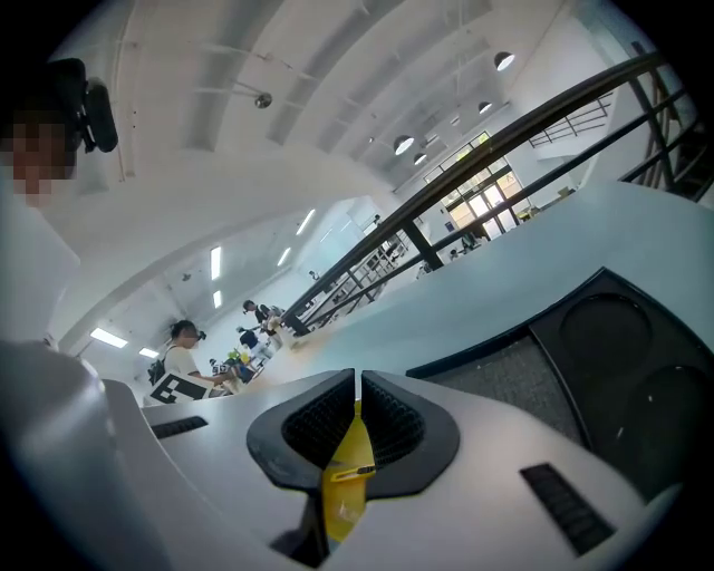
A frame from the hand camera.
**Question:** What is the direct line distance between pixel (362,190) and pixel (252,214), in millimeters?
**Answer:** about 3330mm

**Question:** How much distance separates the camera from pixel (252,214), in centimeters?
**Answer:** about 191.9cm

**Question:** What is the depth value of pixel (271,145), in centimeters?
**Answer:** about 249.4cm

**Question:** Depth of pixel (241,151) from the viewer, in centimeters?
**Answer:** about 199.8cm

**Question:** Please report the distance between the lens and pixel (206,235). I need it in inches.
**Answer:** about 56.6in

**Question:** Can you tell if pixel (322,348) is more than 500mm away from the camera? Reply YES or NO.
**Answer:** YES

